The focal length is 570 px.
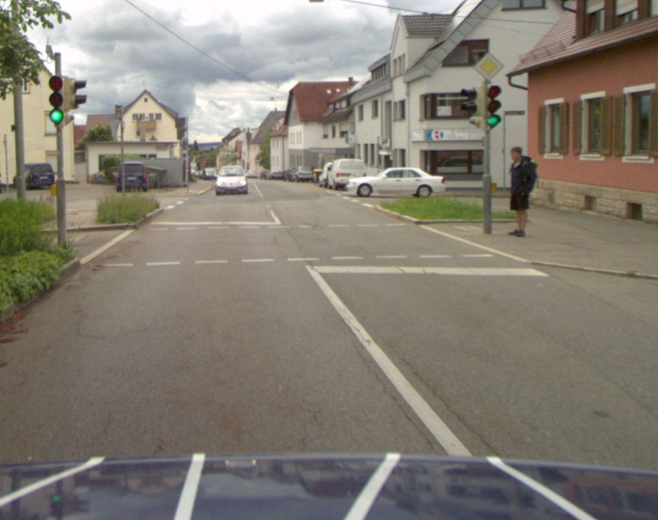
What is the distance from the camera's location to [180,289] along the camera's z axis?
23.8 feet

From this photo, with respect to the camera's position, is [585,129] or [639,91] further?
[585,129]

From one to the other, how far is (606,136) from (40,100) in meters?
37.2

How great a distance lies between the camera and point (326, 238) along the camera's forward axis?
12.5 metres

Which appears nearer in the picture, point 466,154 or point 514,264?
point 514,264

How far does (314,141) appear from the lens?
76616 millimetres

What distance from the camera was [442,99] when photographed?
3181 centimetres

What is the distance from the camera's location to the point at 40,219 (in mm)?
12571

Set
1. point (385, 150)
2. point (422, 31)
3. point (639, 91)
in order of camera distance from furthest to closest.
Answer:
point (385, 150) > point (422, 31) > point (639, 91)

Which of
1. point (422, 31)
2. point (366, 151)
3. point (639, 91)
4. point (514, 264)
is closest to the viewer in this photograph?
point (514, 264)

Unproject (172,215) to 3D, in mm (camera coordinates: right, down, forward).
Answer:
(-4852, -1304, 16954)

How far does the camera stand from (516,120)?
31800 mm

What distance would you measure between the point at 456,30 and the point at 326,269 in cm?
2600

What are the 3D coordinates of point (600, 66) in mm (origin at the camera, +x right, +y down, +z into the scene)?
(6881, -5167, 16456)

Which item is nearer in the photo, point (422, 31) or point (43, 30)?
point (43, 30)

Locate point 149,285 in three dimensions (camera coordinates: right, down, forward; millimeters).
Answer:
(-2406, 355, 7407)

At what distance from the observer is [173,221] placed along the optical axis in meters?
15.2

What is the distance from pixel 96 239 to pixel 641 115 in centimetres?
1311

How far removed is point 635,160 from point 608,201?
1305mm

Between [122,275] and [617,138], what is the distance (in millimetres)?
13280

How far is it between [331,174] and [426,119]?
327 inches

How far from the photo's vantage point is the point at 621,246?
39.8 ft

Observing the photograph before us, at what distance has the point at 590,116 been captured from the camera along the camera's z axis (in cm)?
1741
